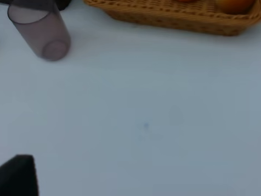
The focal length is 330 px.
Compute the distance along the gripper's forward axis from the finger tips to the cup at pixel <38, 26>. Answer: About 0.371 metres
What's the horizontal offset of the cup at pixel <38, 26> from the tool tip in this view? Answer: Left 0.164 metres
